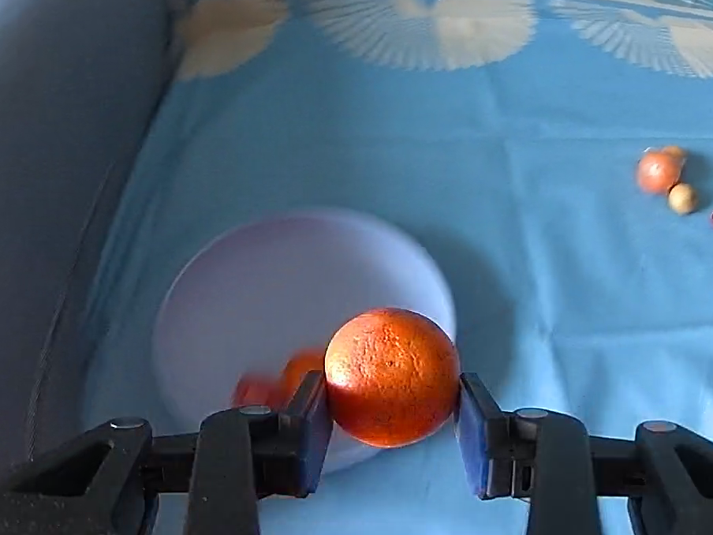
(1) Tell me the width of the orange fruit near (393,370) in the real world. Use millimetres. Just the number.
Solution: 32
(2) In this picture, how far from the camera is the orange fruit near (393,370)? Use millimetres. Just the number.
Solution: 138
